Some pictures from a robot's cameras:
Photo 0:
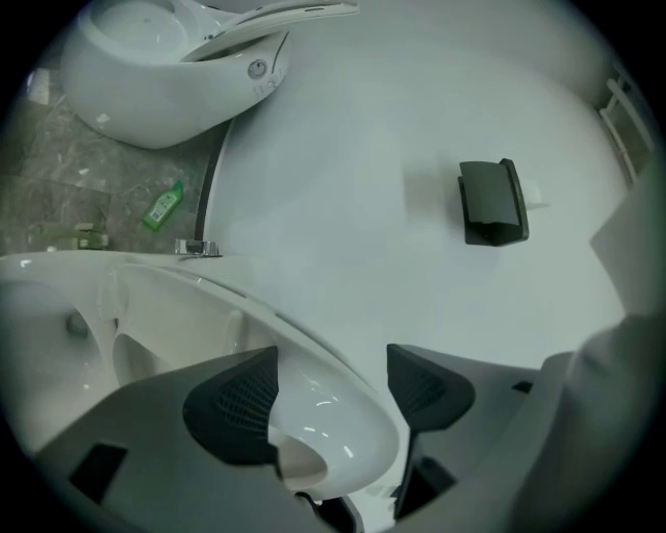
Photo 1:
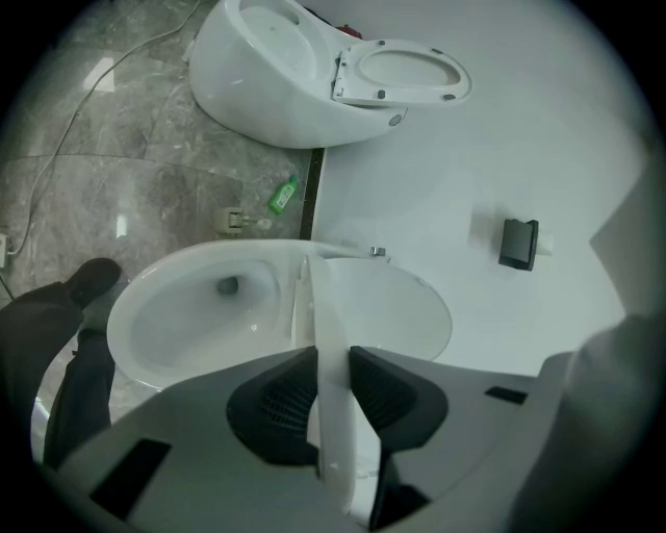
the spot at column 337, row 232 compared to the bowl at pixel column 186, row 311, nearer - the bowl at pixel column 186, row 311
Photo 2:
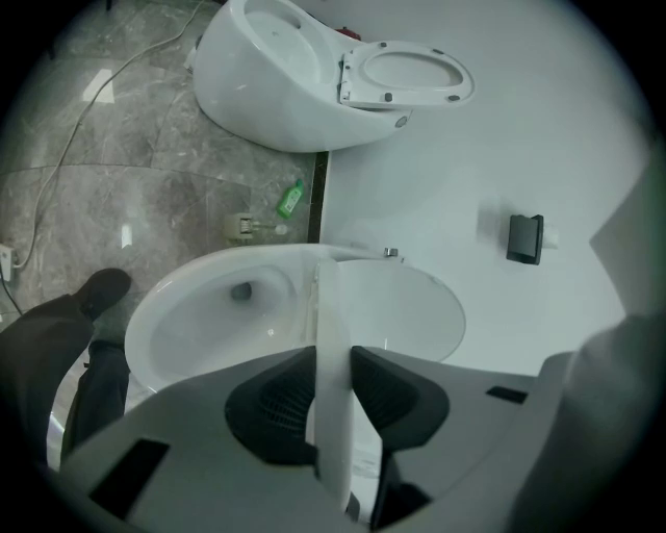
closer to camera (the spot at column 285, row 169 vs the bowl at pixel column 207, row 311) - the bowl at pixel column 207, row 311
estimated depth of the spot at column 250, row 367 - 0.07 meters
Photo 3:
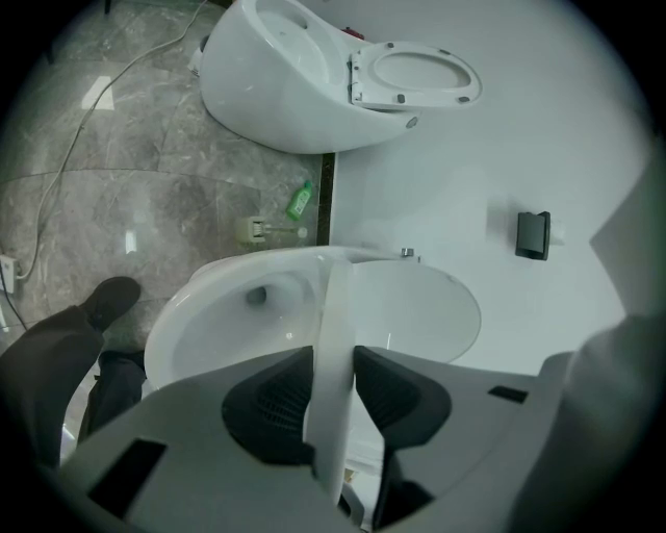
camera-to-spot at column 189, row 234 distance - 0.42 meters
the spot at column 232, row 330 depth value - 0.41 meters
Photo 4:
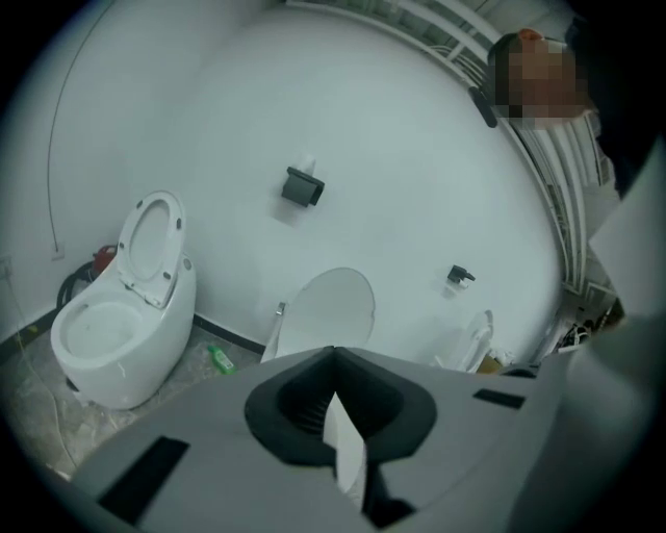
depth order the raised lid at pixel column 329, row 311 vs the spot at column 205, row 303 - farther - the spot at column 205, row 303
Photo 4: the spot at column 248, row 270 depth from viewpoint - 0.82 meters
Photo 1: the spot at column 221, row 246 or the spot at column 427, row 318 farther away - the spot at column 427, row 318
